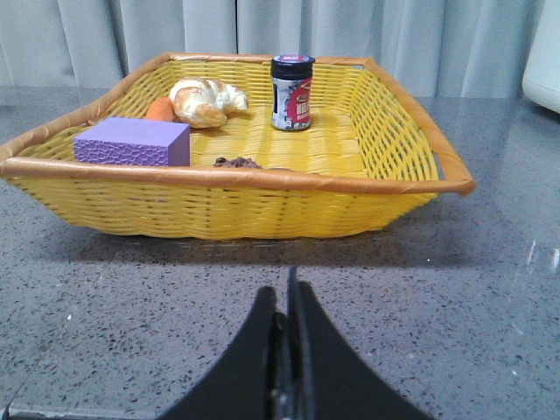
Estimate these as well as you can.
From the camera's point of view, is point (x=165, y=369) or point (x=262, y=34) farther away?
point (x=262, y=34)

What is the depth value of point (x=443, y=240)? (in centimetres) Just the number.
30.9

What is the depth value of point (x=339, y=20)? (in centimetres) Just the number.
68.2

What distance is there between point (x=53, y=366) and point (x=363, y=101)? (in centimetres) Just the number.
42.7

